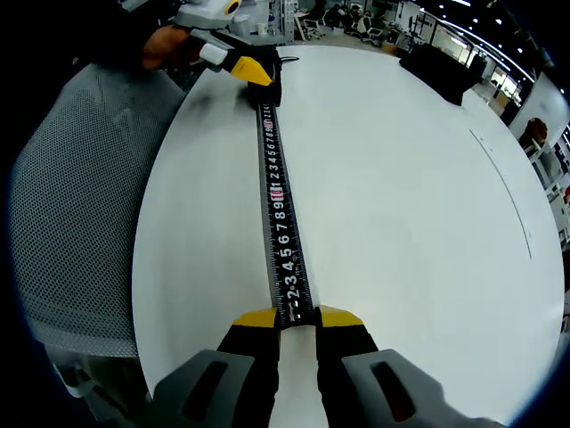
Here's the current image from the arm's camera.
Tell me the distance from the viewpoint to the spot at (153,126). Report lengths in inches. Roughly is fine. 8 inches
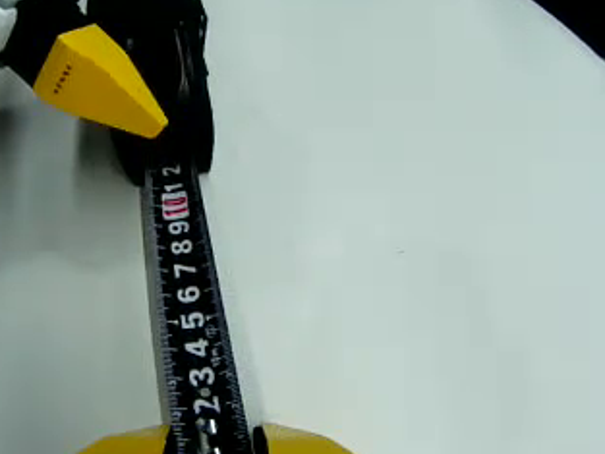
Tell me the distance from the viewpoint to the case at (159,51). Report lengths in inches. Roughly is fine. 5 inches
